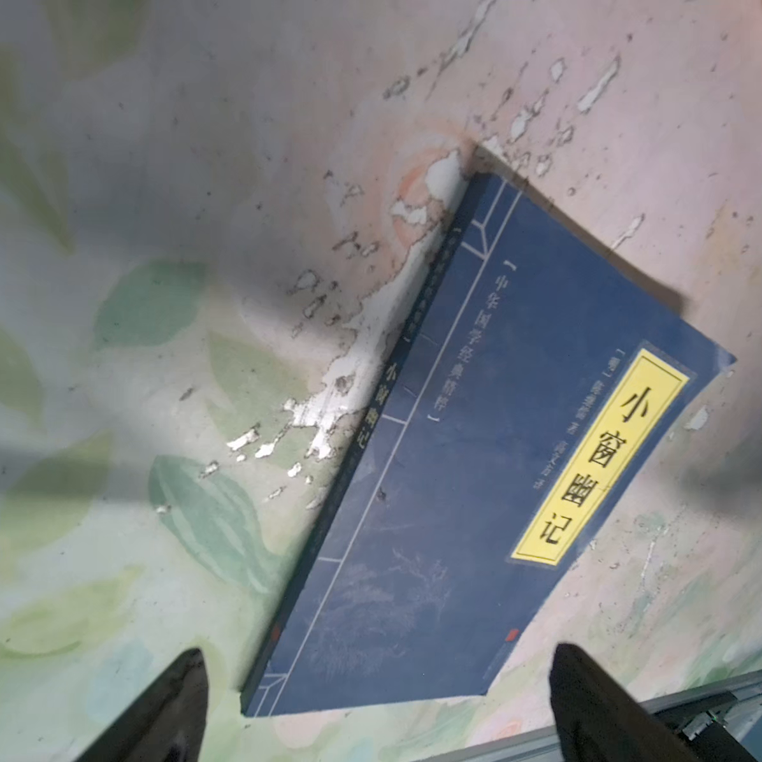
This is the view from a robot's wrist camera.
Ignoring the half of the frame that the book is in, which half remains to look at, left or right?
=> Left.
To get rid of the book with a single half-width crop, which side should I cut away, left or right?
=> Right.
